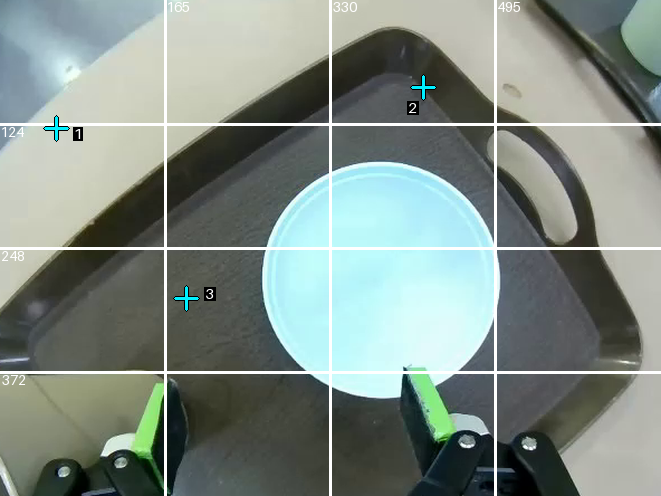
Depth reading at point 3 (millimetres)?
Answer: 240
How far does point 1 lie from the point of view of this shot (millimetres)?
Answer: 275
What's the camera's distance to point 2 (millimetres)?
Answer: 264
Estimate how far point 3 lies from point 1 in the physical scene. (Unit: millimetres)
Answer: 196
